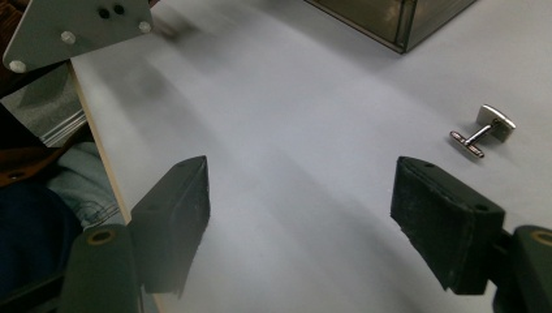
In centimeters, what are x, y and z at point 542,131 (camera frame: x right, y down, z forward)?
(12.5, -1.2, 13.2)

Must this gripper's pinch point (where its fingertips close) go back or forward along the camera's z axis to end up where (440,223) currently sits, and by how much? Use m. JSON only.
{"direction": "back", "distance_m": 0.041}

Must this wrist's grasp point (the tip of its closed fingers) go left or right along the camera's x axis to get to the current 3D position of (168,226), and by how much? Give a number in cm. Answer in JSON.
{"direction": "left", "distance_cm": 3.4}

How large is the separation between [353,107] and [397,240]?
0.076 meters

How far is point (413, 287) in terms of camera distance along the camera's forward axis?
0.113 m

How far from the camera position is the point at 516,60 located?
6.01 inches

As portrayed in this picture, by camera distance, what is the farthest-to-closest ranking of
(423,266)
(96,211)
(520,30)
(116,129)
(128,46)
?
(96,211), (128,46), (116,129), (520,30), (423,266)

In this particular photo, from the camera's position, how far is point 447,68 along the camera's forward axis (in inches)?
6.30

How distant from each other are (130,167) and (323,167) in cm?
12.0

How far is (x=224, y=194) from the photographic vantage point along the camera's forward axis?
0.501 feet

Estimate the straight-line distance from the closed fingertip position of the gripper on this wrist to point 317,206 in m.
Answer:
0.034

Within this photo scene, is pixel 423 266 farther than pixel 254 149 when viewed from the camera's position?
No

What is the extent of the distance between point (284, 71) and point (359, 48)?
0.166 feet

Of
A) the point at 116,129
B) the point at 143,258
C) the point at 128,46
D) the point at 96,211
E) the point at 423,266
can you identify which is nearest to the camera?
the point at 143,258

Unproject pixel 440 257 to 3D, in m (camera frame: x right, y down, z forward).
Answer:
(0.043, 0.026, 0.073)

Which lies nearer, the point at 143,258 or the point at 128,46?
the point at 143,258

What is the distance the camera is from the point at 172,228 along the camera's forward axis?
67 millimetres

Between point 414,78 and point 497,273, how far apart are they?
0.409 feet

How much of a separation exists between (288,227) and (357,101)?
0.270ft

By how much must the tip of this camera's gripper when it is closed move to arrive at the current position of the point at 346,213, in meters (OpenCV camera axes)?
(0.025, 0.020, 0.021)

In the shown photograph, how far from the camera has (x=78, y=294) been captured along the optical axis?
0.048 m

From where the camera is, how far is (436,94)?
0.154 meters

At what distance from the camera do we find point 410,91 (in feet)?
0.518

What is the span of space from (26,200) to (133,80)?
17.5cm

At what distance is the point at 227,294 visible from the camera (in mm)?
128

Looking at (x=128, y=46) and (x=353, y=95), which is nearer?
(x=353, y=95)

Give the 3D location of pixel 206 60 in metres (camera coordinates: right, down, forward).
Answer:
(-0.052, -0.071, 0.211)
